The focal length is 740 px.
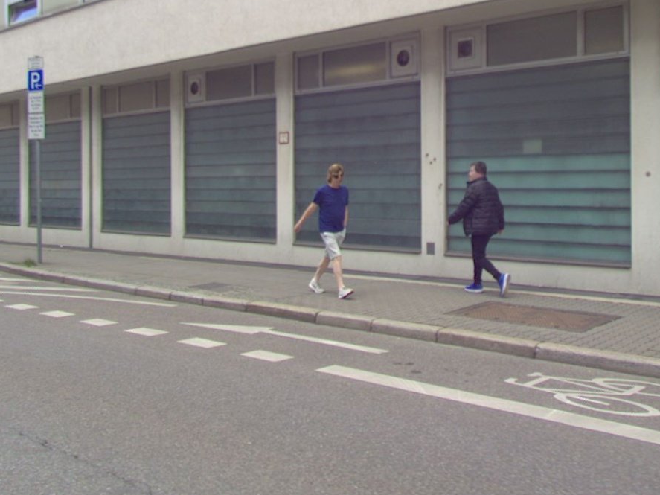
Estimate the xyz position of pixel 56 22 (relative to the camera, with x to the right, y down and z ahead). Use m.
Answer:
(-6.29, -5.07, 17.36)

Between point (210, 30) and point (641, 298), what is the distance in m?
8.70

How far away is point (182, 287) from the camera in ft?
36.0

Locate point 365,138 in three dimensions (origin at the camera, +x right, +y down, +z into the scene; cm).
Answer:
(60, -176, 1221)

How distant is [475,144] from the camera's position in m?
10.8

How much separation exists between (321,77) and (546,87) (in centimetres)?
443

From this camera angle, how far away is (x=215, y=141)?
49.0ft

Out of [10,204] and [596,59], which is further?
[10,204]

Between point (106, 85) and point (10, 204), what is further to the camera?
point (10, 204)

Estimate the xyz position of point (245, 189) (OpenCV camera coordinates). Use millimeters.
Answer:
(-1613, -1103, 14525)

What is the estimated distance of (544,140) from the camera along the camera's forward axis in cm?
998

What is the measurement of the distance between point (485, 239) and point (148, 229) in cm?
961

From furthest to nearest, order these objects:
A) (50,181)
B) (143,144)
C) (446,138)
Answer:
(50,181), (143,144), (446,138)

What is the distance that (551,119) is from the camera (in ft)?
32.1

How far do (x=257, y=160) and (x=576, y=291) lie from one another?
6.96 metres

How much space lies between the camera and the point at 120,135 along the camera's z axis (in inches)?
689

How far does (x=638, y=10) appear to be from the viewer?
880cm

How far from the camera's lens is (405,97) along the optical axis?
11.5 m

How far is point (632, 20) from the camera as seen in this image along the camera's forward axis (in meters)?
8.84

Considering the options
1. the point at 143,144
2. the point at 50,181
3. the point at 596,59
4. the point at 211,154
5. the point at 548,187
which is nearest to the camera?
the point at 596,59

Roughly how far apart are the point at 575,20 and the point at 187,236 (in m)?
9.15

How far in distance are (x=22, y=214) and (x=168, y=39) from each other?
9095 mm

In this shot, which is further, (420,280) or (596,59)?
(420,280)
